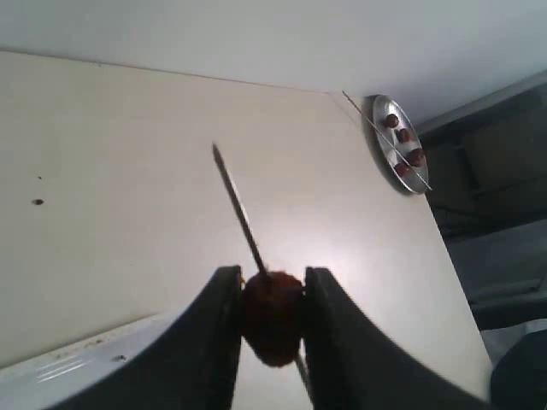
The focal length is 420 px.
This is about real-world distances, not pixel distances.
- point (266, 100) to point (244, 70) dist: 6.0 centimetres
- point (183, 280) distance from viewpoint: 34.2 centimetres
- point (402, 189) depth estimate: 76.4 centimetres
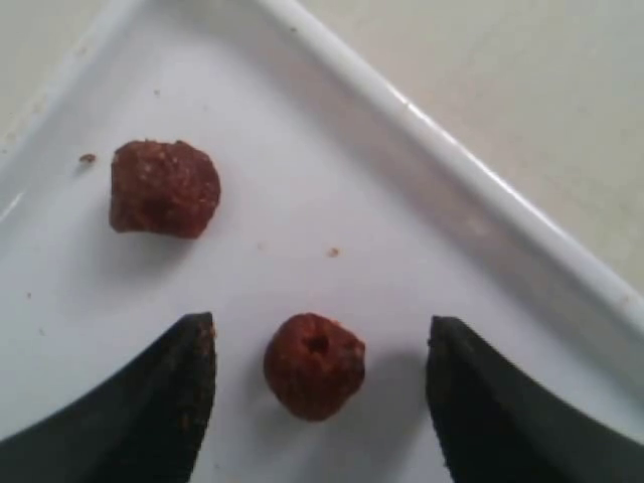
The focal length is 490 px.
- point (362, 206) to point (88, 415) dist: 8.1 centimetres
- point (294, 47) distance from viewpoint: 13.0 centimetres
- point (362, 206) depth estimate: 13.3 centimetres
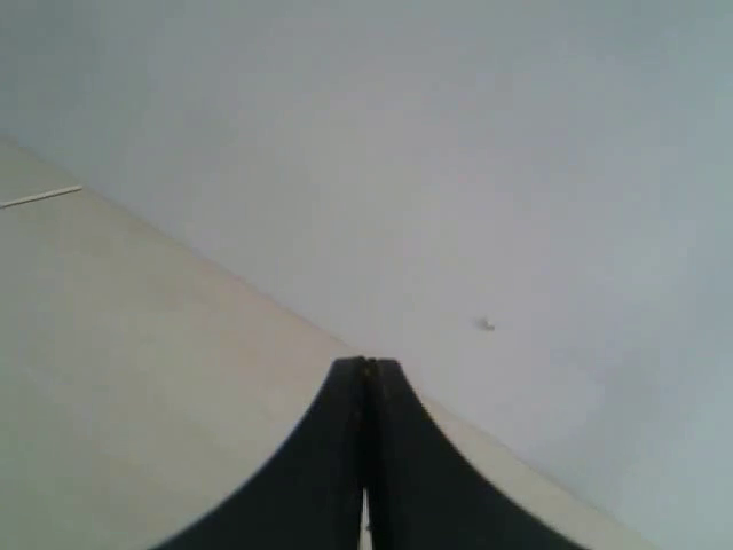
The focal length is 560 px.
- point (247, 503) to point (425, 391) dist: 68.2 centimetres
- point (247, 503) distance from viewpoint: 6.7 centimetres
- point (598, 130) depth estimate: 60.9 centimetres
